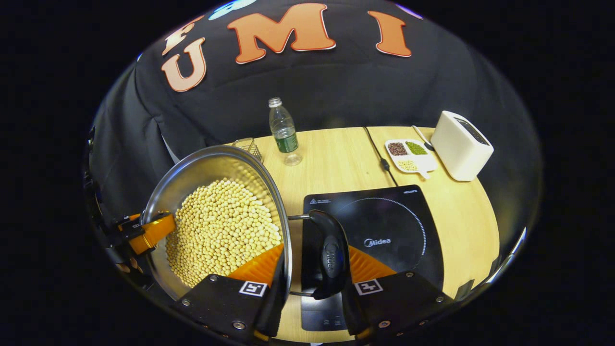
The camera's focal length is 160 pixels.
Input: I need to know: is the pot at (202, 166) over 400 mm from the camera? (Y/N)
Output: N
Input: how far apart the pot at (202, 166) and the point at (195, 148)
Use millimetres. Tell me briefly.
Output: 506 mm
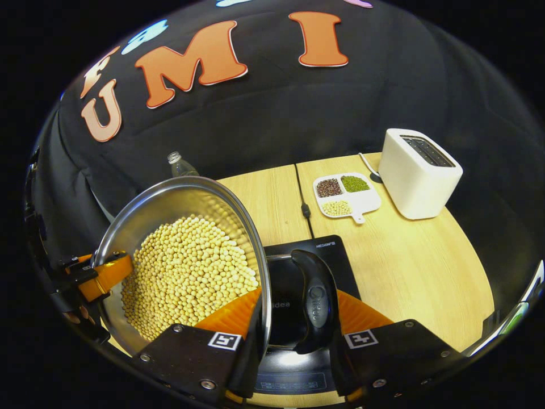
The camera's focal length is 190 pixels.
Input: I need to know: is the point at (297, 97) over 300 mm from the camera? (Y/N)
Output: Y
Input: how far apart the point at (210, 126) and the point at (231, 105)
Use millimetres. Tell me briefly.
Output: 95 mm
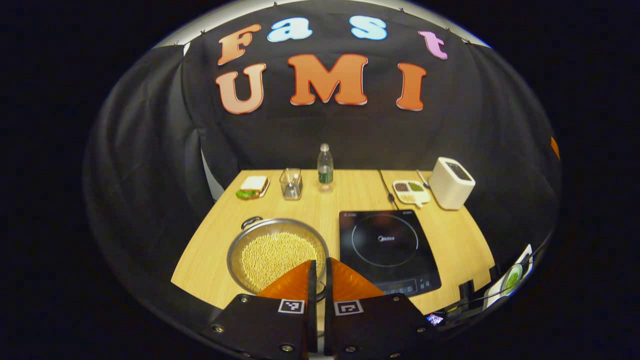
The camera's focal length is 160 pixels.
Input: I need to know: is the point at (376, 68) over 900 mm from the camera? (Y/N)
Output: N
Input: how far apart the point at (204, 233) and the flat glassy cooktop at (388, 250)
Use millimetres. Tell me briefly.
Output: 600 mm
